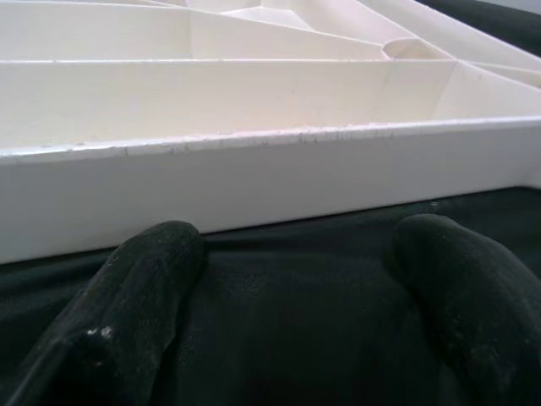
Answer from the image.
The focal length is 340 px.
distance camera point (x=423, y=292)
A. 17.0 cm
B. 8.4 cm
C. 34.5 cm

B. 8.4 cm

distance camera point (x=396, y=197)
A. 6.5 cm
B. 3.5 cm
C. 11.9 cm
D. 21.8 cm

C. 11.9 cm

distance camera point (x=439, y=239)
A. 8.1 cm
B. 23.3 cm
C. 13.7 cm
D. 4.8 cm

A. 8.1 cm

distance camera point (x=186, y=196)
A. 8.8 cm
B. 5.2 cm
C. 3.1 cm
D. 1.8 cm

A. 8.8 cm

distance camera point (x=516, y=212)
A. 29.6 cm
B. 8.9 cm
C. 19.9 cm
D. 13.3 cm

D. 13.3 cm

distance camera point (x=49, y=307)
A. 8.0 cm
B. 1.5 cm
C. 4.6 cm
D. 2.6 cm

A. 8.0 cm

